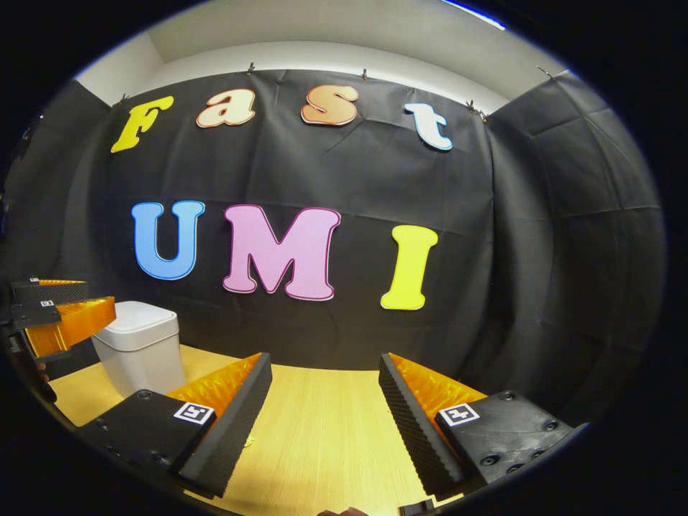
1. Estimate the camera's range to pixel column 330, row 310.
About 73.6 centimeters.
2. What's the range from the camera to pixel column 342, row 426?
About 44.5 centimeters.
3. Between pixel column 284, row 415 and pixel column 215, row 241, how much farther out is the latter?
About 19.5 centimeters.
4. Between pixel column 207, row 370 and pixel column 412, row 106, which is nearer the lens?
Pixel column 207, row 370.
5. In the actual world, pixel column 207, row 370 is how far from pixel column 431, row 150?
About 121.1 centimeters.
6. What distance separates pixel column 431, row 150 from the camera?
About 72.5 centimeters.
